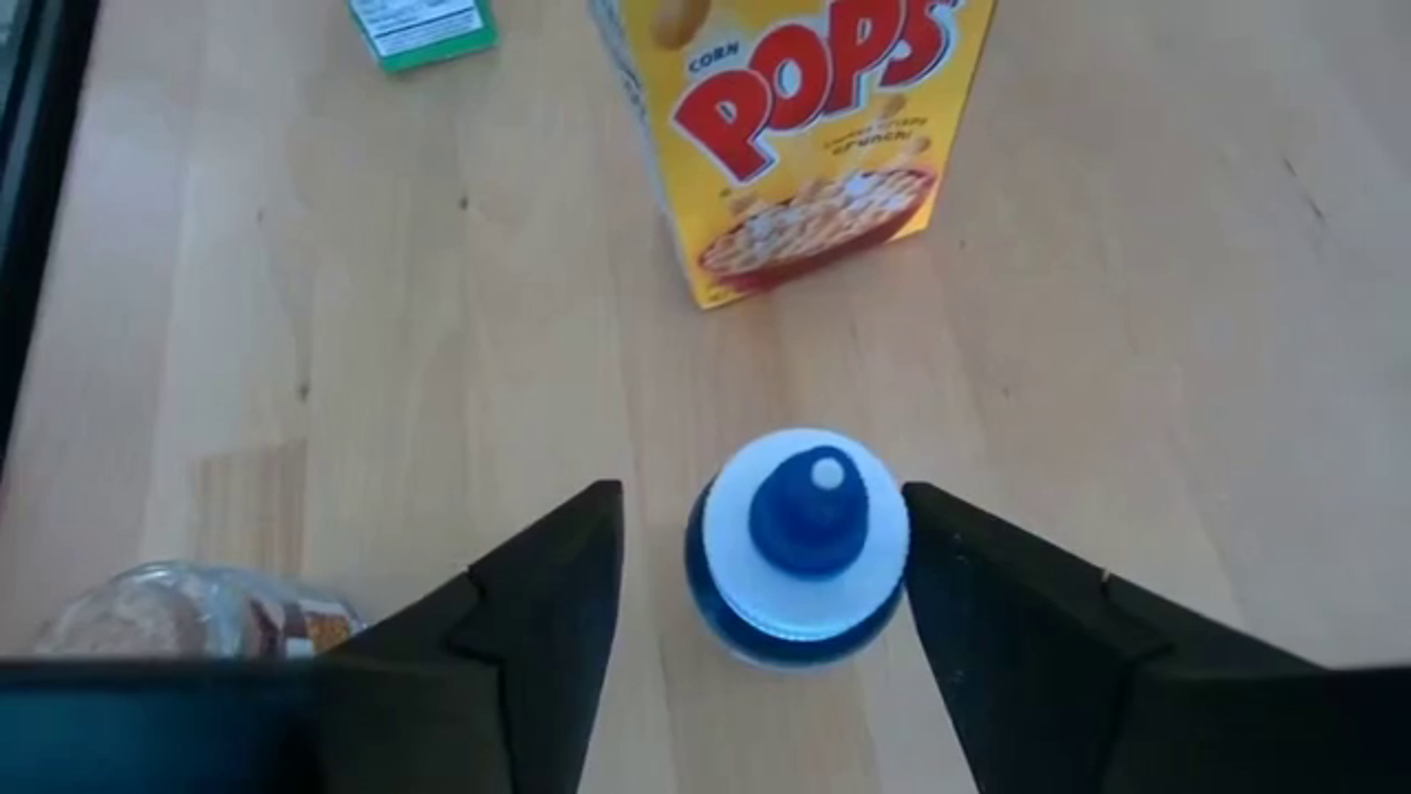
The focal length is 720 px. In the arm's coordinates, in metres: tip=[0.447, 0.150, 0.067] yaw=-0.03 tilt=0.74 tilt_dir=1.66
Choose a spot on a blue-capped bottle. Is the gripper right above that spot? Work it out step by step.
Blue-capped bottle: pixel (796, 530)
Spot straight below the gripper: (771, 514)
Gap right in the picture: about 0.003 m
Gap up in the picture: about -0.007 m
Picture right, in the arm's axes = (cos(yaw), sin(yaw)) = (cos(-0.03), sin(-0.03)) = (1.000, -0.030)
Picture up, in the arm's axes = (-sin(yaw), cos(yaw)) = (0.030, 1.000)
Move = gap right * picture right + gap up * picture up = 0.003 * (1.000, -0.030) + (-0.007) * (0.030, 1.000) = (0.003, -0.007) m
Target = tip + move = (0.447, 0.150) + (0.003, -0.007) = (0.450, 0.143) m
Distance to move = sqrt(0.003^2 + (-0.007)^2) = 0.008 m
Lined up (within 0.02 m)? 0.008 < 0.02, so yes
